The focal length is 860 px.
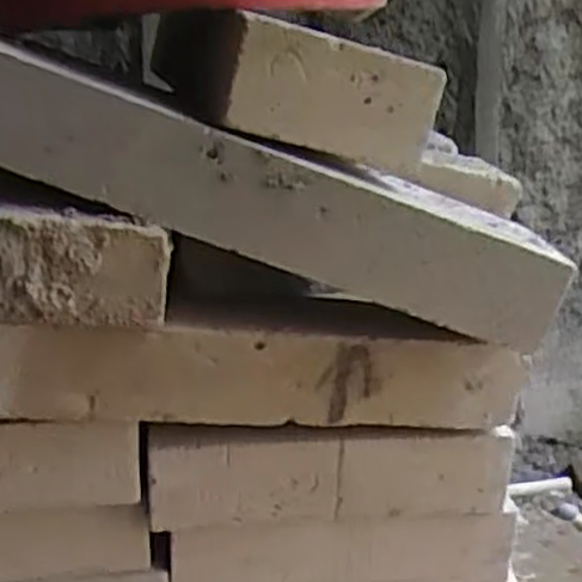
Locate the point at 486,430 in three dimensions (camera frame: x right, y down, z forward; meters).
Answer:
(0.215, 0.153, 0.928)

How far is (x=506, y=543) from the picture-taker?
0.986m

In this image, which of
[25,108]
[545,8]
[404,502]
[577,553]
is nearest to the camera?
[25,108]

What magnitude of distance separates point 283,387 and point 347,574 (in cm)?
26.8

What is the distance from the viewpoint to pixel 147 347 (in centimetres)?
81.8

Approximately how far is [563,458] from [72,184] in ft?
5.724

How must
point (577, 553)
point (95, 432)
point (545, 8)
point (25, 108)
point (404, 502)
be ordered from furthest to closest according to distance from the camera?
point (545, 8) > point (577, 553) > point (404, 502) > point (95, 432) > point (25, 108)

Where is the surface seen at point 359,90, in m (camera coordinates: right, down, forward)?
(0.063, -0.185, 0.795)

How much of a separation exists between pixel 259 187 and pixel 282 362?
0.182m

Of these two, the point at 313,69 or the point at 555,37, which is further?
the point at 555,37

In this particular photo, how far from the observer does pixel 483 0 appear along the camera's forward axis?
6.667 ft

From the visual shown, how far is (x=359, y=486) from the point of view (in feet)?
3.088

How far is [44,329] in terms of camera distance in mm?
792

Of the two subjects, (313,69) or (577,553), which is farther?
(577,553)

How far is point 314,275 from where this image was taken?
0.818 meters

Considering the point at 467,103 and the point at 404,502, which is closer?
the point at 404,502

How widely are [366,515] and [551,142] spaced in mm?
1513

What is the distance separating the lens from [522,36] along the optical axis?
7.007ft

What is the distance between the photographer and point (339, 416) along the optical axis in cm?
88.8

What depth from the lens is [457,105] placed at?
7.134ft

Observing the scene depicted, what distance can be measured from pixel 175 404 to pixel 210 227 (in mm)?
184

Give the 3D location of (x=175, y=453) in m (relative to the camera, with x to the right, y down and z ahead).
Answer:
(-0.119, 0.167, 0.877)

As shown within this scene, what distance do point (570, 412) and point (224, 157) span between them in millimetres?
1885
